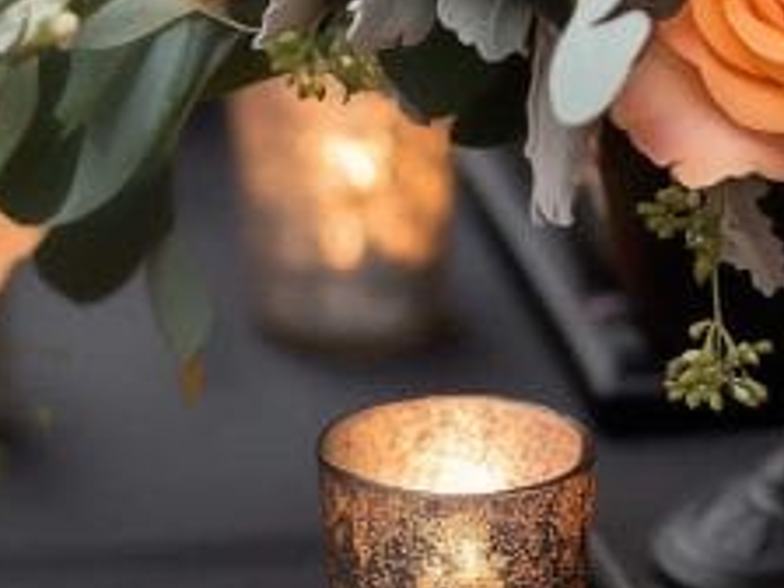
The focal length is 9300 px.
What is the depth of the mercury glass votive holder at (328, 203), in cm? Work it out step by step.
Opposite edges: (342, 93), (342, 354)
Real size ≈ 6.5 cm
Size in the image = 354 − 93 = 261 px
Depth = focal length × real size / size in the image = 9300 × 6.5 / 261 = 231.6 cm
